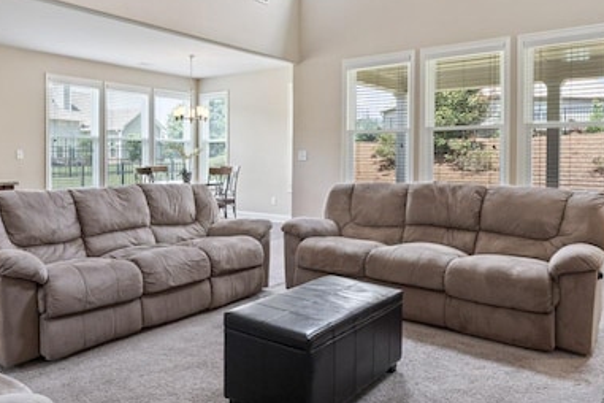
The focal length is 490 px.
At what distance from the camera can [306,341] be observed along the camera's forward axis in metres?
2.07

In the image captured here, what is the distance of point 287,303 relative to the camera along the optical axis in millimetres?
2493

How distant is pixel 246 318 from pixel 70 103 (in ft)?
21.2

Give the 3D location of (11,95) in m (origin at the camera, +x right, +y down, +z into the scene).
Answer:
(-4.11, -1.49, 6.55)

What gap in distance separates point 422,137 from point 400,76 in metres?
0.84

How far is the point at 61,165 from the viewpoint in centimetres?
733

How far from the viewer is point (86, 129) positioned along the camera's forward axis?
7.63 meters

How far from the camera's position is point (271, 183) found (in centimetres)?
862

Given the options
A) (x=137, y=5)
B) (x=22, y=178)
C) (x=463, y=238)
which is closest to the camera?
(x=463, y=238)

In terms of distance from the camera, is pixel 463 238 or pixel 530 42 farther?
pixel 530 42

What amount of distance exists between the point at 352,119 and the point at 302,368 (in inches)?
197

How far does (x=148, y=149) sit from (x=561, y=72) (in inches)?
256

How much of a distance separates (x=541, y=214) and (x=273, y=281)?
2.29 m

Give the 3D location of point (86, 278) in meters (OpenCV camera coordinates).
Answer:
(-1.28, 0.45, 2.86)

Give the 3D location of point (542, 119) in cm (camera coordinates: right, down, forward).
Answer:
(255, -89, 537)

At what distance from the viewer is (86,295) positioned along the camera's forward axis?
2817 mm

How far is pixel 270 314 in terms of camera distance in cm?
231

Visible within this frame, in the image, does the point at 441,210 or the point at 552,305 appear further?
the point at 441,210

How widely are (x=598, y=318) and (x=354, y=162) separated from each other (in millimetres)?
3870

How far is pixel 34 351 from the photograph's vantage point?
2.74 meters

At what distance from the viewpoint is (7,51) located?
642 cm

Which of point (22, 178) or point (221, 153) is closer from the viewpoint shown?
point (22, 178)

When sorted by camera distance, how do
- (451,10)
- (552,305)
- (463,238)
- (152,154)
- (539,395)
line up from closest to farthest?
(539,395) → (552,305) → (463,238) → (451,10) → (152,154)
